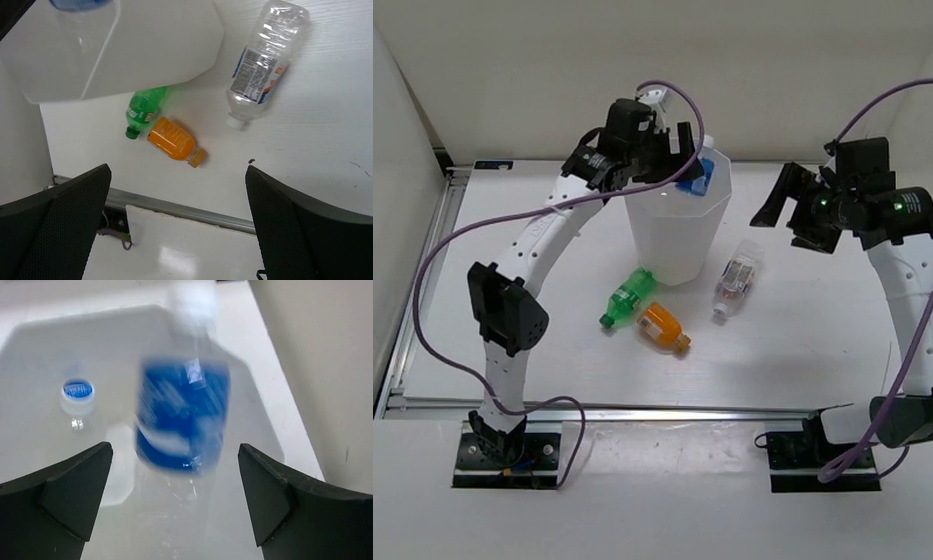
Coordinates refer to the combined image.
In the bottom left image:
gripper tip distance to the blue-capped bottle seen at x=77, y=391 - 0.30 metres
